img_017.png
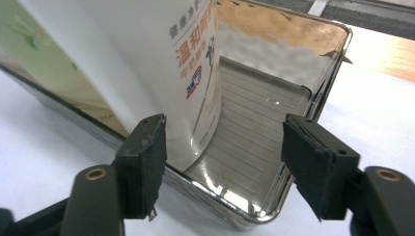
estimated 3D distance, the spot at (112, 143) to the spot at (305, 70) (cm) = 18.3
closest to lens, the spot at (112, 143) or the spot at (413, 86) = spot at (112, 143)
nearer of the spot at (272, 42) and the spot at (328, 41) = spot at (328, 41)
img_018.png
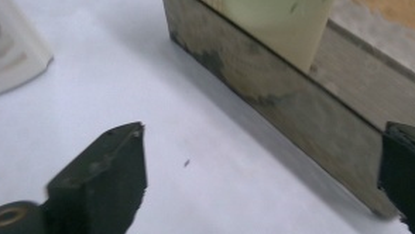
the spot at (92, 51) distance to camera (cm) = 30.9
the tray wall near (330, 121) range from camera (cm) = 18.7
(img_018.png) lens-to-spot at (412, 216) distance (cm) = 7.6
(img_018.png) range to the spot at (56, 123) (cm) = 26.5
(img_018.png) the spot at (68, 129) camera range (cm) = 26.2
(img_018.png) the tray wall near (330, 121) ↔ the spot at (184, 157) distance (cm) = 11.4
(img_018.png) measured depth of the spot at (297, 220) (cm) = 21.1
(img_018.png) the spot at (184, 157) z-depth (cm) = 24.2
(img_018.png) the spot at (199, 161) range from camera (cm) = 24.0
